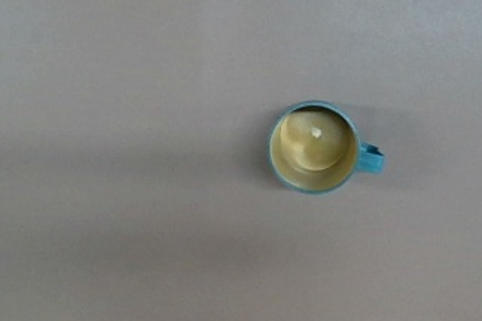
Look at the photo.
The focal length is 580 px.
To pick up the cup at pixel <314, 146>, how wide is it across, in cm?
9.2 cm

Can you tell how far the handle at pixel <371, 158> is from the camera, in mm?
587 mm

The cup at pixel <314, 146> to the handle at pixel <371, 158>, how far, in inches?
2.4 in

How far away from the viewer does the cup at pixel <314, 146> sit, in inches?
23.8 in

